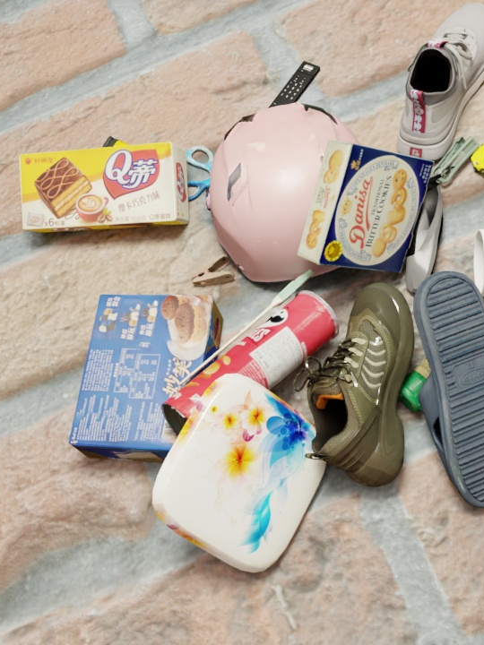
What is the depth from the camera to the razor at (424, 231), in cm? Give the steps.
Edge pixels: (439, 187), (411, 293)
Real size across the view ~ 13.9 cm
Size in the image = sqrt((439 - 411)**2 + (293 - 187)**2) = 110 px
Focal length ~ 820 px
Depth = focal length * real size / size in the image = 820 * 13.9 / 110 = 103.6 cm
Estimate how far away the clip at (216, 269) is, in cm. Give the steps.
Edge pixels: (193, 285), (233, 270)
Real size across the view ~ 5.7 cm
Size in the image = sqrt((233 - 193)**2 + (285 - 270)**2) = 43 px
Depth = focal length * real size / size in the image = 820 * 5.7 / 43 = 108.7 cm
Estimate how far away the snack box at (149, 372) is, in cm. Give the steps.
Edge pixels: (145, 294), (145, 459)
Real size across the view ~ 20.7 cm
Size in the image = 459 - 294 = 165 px
Depth = focal length * real size / size in the image = 820 * 20.7 / 165 = 102.9 cm
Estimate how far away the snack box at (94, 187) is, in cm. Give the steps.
Edge pixels: (20, 191), (188, 182)
Real size across the view ~ 23.6 cm
Size in the image = sqrt((188 - 20)**2 + (191 - 182)**2) = 168 px
Depth = focal length * real size / size in the image = 820 * 23.6 / 168 = 115.2 cm
